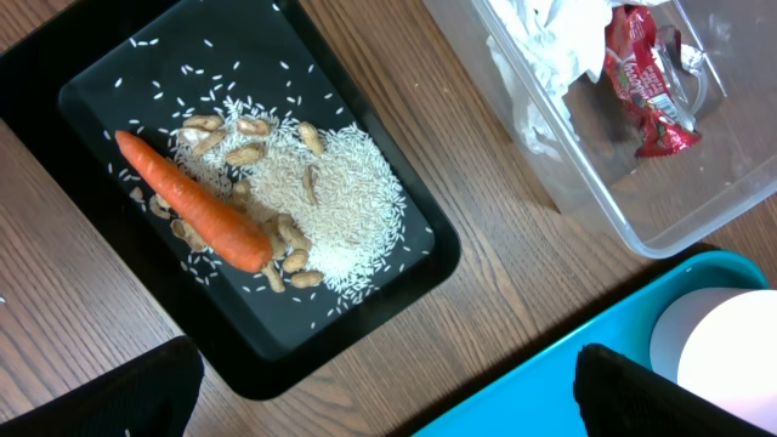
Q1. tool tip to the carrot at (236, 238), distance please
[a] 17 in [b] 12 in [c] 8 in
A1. c

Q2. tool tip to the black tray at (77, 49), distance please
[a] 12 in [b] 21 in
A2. a

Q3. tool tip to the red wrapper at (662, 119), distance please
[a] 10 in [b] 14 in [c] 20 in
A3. a

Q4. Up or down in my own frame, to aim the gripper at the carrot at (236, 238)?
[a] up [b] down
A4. b

